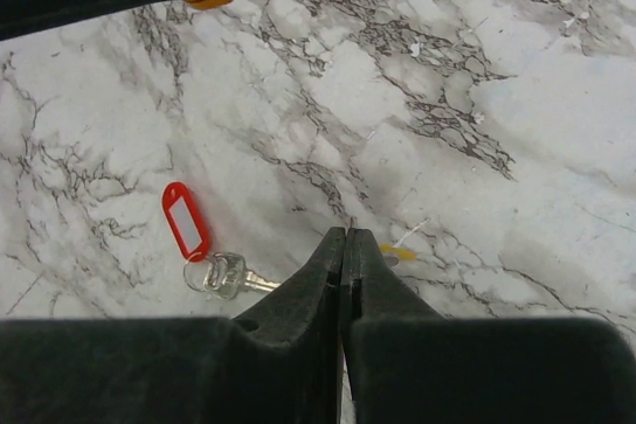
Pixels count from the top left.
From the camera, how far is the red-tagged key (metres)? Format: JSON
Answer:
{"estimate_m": 0.26}
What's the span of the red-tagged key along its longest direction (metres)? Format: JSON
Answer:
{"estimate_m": 0.05}
